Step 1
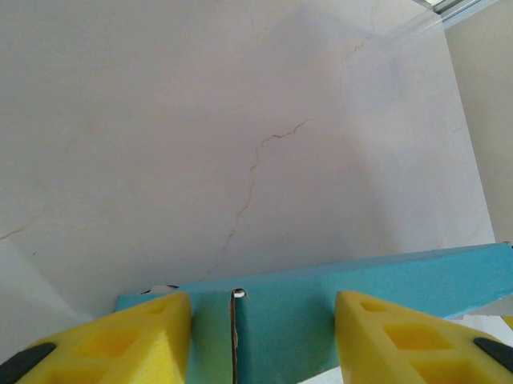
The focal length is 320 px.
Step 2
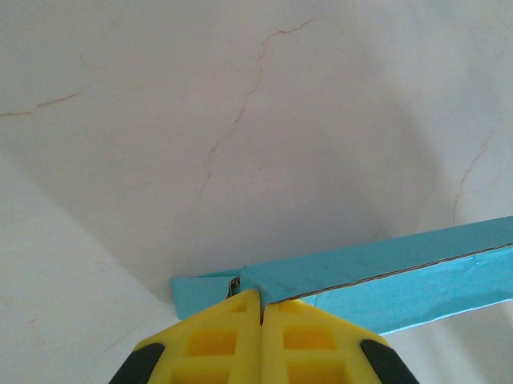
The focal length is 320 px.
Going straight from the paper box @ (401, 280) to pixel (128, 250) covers 168 mm.
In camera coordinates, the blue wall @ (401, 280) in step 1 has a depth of 121 mm.
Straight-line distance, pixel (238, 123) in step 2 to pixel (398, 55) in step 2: 223 mm.
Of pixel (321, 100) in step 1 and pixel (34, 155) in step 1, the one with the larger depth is pixel (321, 100) in step 1.
